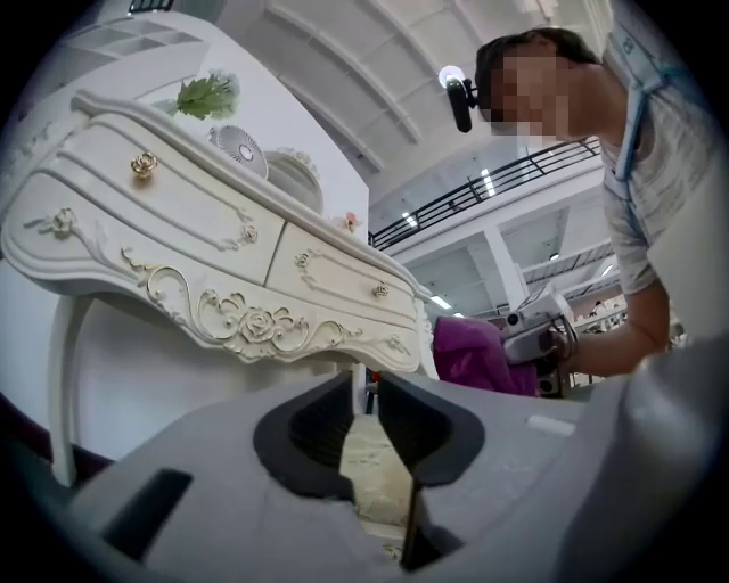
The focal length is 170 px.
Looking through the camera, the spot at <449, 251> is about 275.1 centimeters away.
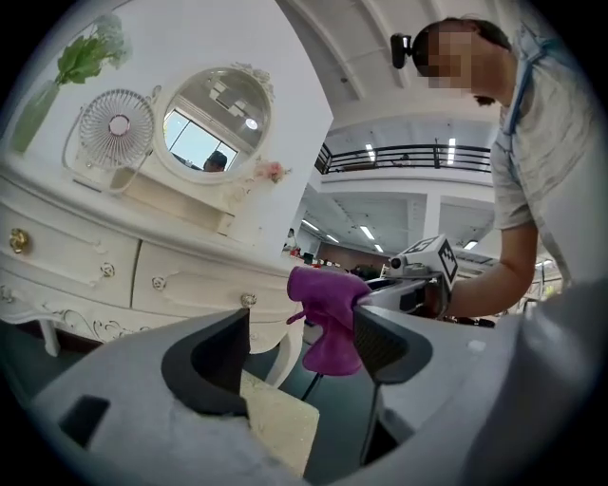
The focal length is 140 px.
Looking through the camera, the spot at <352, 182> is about 276.4 centimeters away.
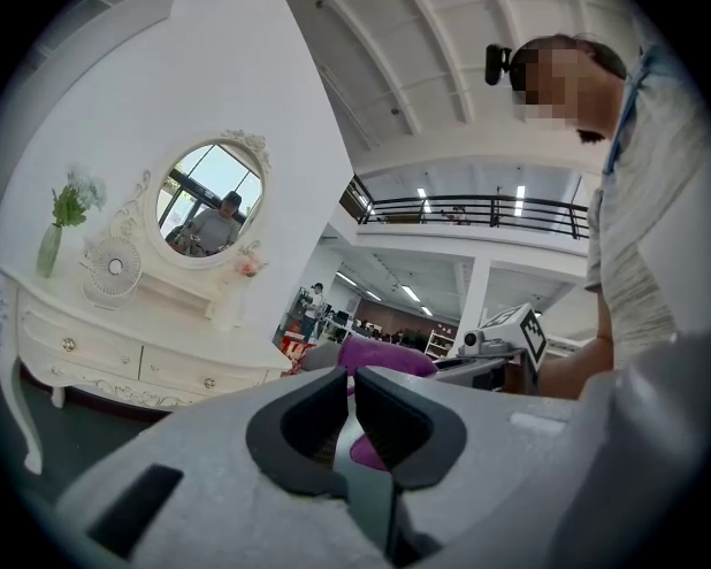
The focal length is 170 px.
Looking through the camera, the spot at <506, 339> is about 16.0 centimeters away.
